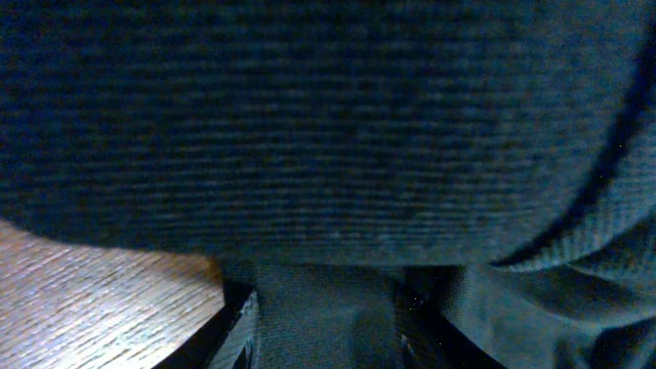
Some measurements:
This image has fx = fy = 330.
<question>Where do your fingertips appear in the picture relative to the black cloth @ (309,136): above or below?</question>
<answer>Below</answer>
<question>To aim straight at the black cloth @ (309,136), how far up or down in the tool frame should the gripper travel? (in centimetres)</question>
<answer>Up 6 cm</answer>
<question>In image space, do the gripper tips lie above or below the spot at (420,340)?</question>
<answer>Above</answer>
